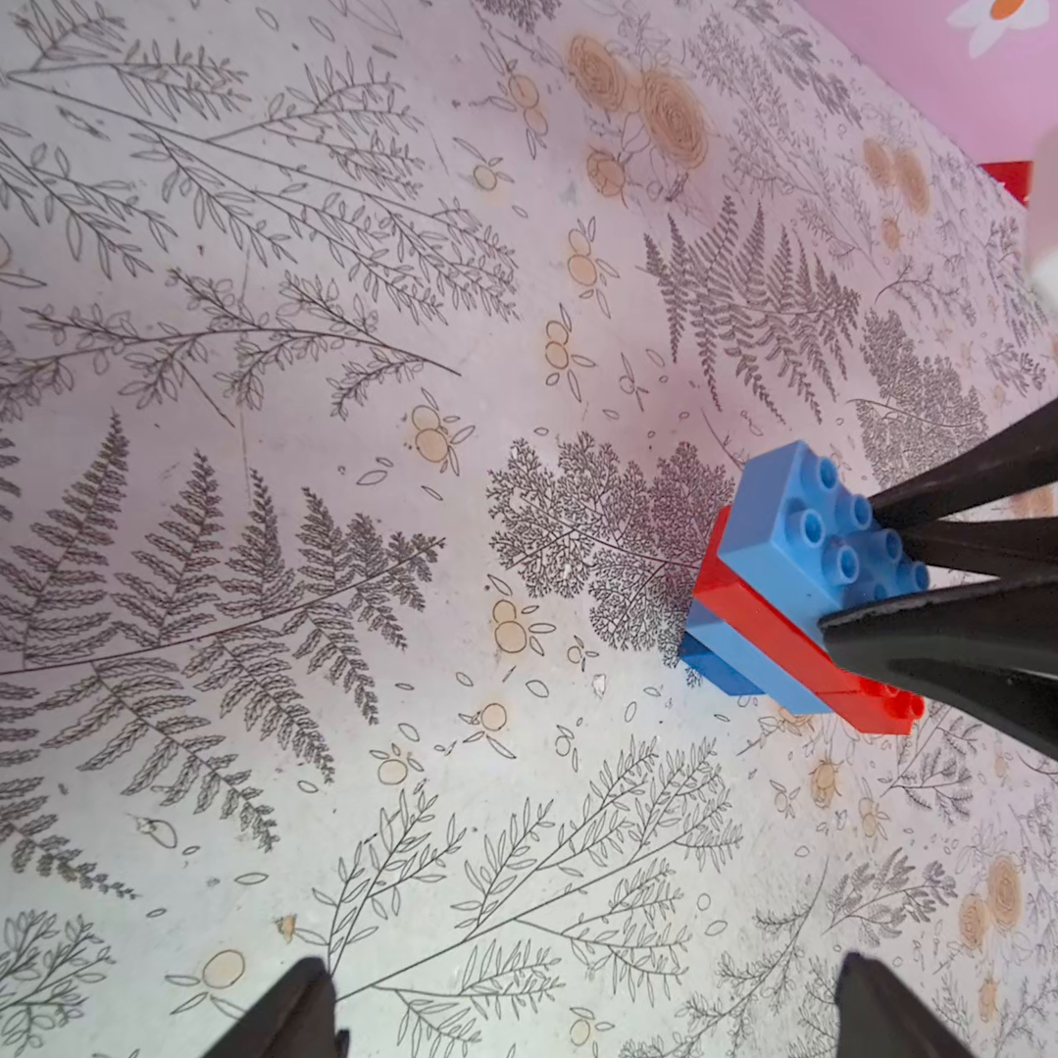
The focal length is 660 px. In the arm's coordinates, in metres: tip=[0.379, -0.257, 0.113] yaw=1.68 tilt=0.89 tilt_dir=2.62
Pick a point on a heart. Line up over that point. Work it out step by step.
Heart: at (774, 609)
Going straight down, the gripper lands at: (374, 878)
Gap right in the picture: about 0.090 m
Gap up in the picture: about 0.069 m
Picture right, in the arm's axes = (cos(yaw), sin(yaw)) = (cos(1.68), sin(1.68)) = (-0.109, 0.994)
Picture up, in the arm's axes = (-sin(yaw), cos(yaw)) = (-0.994, -0.109)
Move = gap right * picture right + gap up * picture up = 0.090 * (-0.109, 0.994) + 0.069 * (-0.994, -0.109) = (-0.078, 0.082) m
New position = tip + move = (0.379, -0.257) + (-0.078, 0.082) = (0.301, -0.175) m
Distance to move = sqrt((-0.078)^2 + 0.082^2) = 0.113 m
Already lined up (within 0.02 m)? 0.113 >= 0.02, so no
